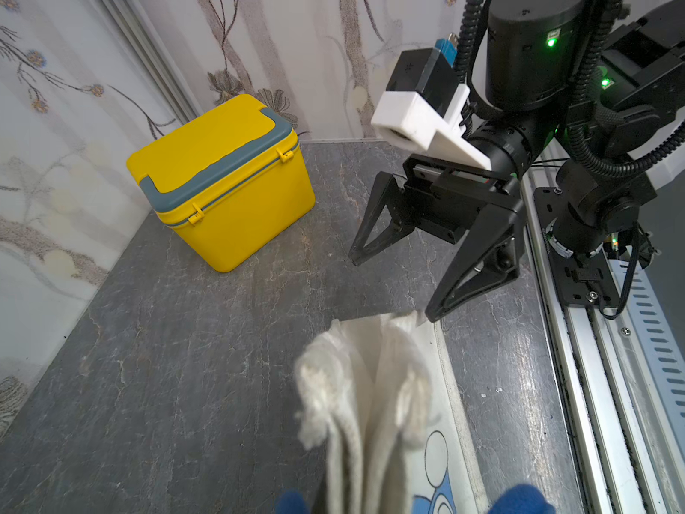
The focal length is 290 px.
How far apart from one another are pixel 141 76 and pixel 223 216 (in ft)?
1.239

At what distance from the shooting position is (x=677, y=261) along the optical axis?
0.328 m

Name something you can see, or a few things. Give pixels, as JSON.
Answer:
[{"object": "bunched canvas bag", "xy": [369, 391]}]

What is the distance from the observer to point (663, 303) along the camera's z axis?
313 mm

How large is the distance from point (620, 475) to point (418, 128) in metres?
0.376

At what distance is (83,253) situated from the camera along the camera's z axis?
48.9cm

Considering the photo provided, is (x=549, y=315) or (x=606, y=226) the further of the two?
(x=549, y=315)

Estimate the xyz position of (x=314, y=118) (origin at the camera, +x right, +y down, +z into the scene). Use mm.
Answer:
(-55, -270, 598)

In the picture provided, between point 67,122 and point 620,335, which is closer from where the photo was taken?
point 620,335

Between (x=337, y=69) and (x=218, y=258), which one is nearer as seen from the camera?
(x=218, y=258)

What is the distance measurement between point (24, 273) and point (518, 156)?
24.30 inches

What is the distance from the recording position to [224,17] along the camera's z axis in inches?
19.95

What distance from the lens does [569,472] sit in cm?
27.7

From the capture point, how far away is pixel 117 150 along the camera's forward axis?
1.740ft

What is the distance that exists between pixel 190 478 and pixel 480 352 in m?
0.359

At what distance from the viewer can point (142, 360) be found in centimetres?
41.0

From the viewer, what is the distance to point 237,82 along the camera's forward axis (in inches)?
23.30

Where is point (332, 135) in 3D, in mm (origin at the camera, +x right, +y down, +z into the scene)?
(-17, -244, 616)
